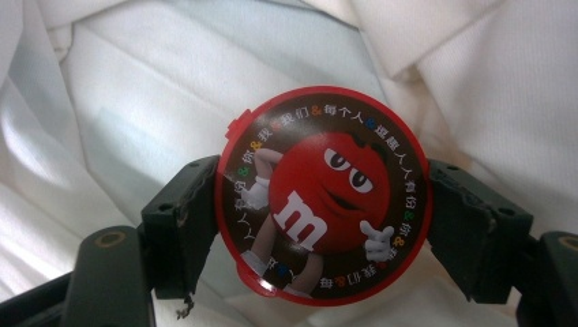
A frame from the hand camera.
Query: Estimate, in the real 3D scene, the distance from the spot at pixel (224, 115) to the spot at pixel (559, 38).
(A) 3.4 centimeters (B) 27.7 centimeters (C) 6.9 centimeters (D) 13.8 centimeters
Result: (D)
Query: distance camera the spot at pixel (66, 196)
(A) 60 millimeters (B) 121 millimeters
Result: (B)
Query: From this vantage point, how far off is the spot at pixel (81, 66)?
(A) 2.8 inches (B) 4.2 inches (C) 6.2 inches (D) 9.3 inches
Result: (C)
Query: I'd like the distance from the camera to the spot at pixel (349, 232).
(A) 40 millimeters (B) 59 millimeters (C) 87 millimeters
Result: (C)
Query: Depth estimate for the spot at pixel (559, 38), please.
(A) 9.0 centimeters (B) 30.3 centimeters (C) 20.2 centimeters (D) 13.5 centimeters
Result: (A)
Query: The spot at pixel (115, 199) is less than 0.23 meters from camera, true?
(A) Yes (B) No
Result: (A)
